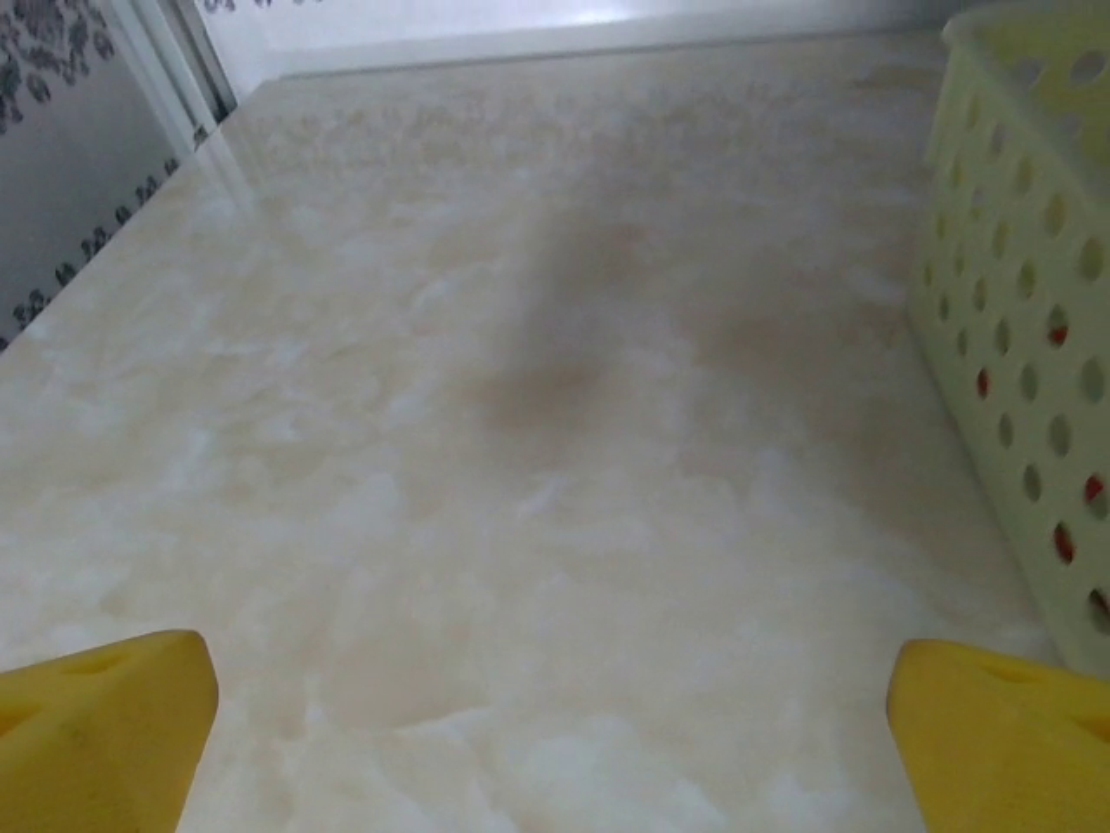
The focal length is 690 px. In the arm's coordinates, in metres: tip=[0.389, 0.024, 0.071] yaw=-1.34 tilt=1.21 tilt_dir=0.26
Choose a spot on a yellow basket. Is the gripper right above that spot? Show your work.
Yellow basket: pixel (1012, 282)
Where the gripper would land: (577, 795)
Error right in the image ~ 0.100 m
Error up in the image ~ 0.081 m
Image right, in the arm's axes = (cos(yaw), sin(yaw)) = (cos(-1.34), sin(-1.34)) = (0.229, -0.973)
Image up, in the arm's axes = (-sin(yaw), cos(yaw)) = (0.973, 0.229)
Move = error right * image right + error up * image up = 0.100 * (0.229, -0.973) + 0.081 * (0.973, 0.229) = (0.102, -0.079) m
Goal = tip + move = (0.389, 0.024) + (0.102, -0.079) = (0.491, -0.055) m
Length of the move = sqrt(0.102**2 + (-0.079)**2) = 0.129 m
Lined up (within 0.02 m)? 0.129 >= 0.02, so no
